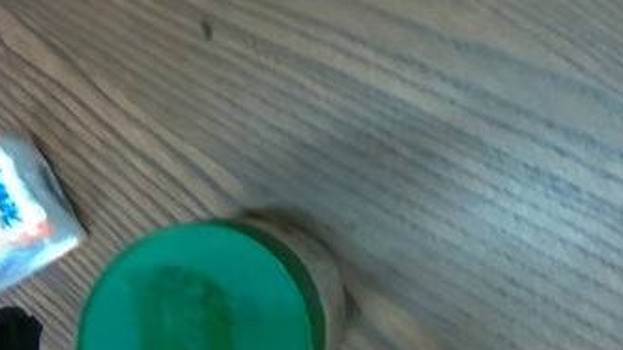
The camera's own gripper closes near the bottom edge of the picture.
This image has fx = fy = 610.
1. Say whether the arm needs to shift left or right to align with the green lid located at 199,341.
Left.
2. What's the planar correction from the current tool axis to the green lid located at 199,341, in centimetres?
Left by 4.2 centimetres, then down by 4.9 centimetres.
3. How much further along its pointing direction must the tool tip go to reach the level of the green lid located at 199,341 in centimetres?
5.0 centimetres.
